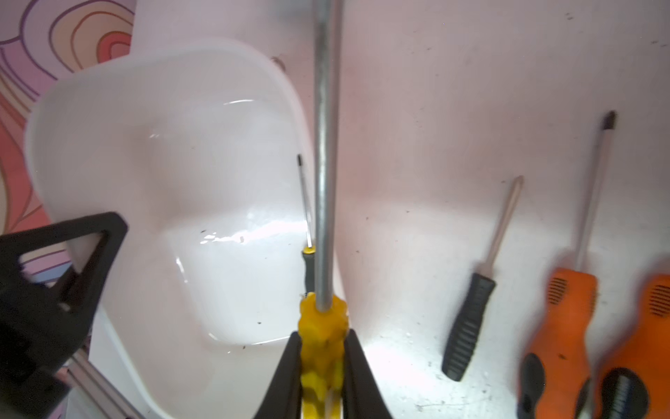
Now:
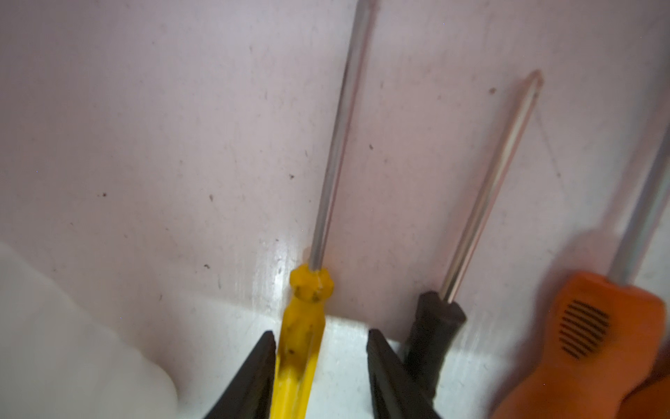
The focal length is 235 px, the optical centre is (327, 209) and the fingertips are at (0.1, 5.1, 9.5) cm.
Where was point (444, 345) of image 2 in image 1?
[484, 298]
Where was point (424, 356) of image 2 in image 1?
[473, 300]
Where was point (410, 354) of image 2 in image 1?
[465, 303]
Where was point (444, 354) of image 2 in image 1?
[485, 305]
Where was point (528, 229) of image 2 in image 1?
[530, 245]
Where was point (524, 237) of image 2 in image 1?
[528, 249]
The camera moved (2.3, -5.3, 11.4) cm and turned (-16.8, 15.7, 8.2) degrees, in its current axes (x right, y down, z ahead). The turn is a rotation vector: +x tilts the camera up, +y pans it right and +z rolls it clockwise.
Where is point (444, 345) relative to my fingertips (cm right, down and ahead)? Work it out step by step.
Match in image 1: (484, 298)
Lens distortion: small
With the camera's turn undone = (484, 298) rotated by (16.8, -15.7, -8.2) degrees = (403, 204)
Parallax in y = 204 - 345 = -141 px
Pixels from centre = 204 - 209 = -5 px
Depth = (focal length · move down - pixels from centre · move ahead) / parallax = (235 · (-5.3) - (-5) · 11.4) / (-141) = (-1245.5 - (-57)) / (-141) = -1188.5 / (-141) = 8.4 cm
Right of the camera ≈ 4.2 cm
Down from the camera ≈ 4.6 cm
From the fingertips = (right, down, depth) - fingertips = (4.2, 4.6, 8.4) - (0.1, 5.1, 9.5) = (4.1, -0.5, -1.1) cm
Between the fingers? maybe
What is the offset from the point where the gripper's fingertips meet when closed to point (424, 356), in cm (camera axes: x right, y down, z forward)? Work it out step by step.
Match in image 1: (473, 300)
Lens distortion: small
With the camera's turn undone = (473, 300) rotated by (16.8, -15.7, -8.2) degrees = (395, 207)
Parallax in y = 207 - 356 = -149 px
Pixels from centre = 207 - 209 = -2 px
Depth = (focal length · move down - pixels from centre · move ahead) / parallax = (235 · (-5.3) - (-2) · 11.4) / (-149) = (-1245.5 - (-22.8)) / (-149) = -1222.7 / (-149) = 8.2 cm
Right of the camera ≈ 3.4 cm
Down from the camera ≈ 4.8 cm
From the fingertips = (right, down, depth) - fingertips = (3.4, 4.8, 8.2) - (0.1, 5.1, 9.5) = (3.3, -0.3, -1.3) cm
Between the fingers? maybe
